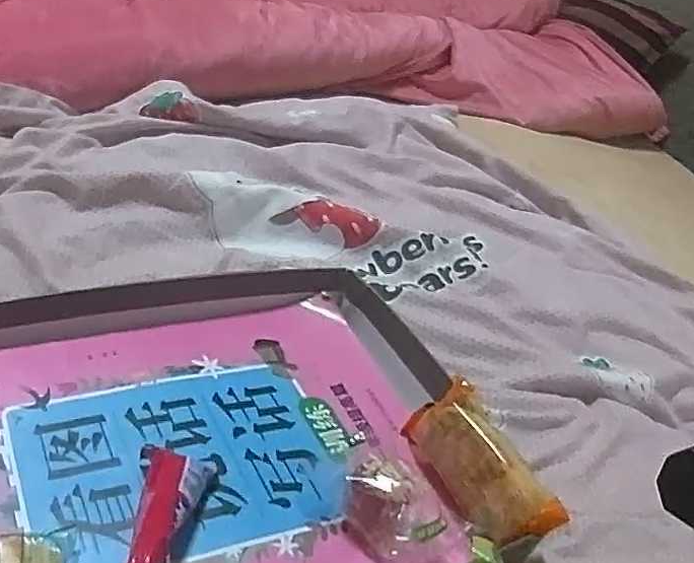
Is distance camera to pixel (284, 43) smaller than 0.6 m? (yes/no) No.
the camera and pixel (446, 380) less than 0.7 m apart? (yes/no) Yes.
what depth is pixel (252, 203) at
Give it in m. 0.494 m.
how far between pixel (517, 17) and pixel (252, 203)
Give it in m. 1.318 m.
